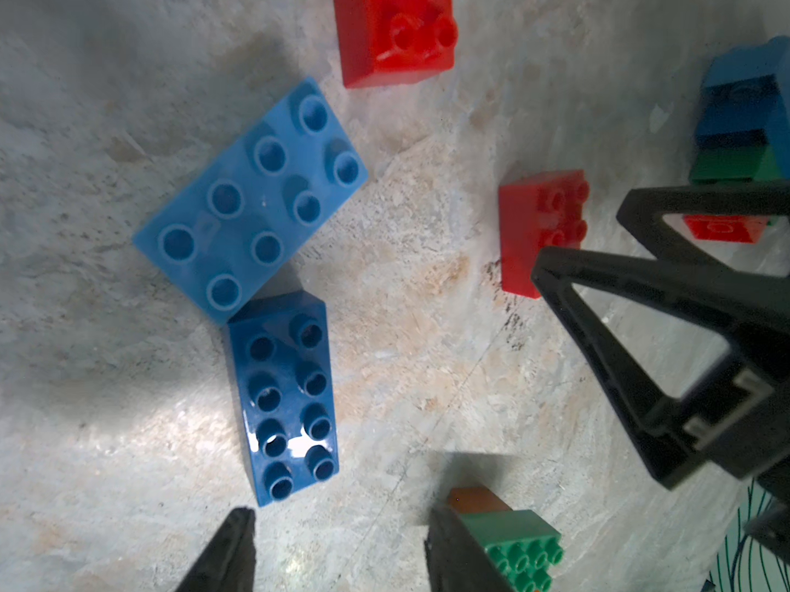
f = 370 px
The Euclidean distance from the gripper fingertips to the dark blue brick at (x=285, y=396) is four centimetres.
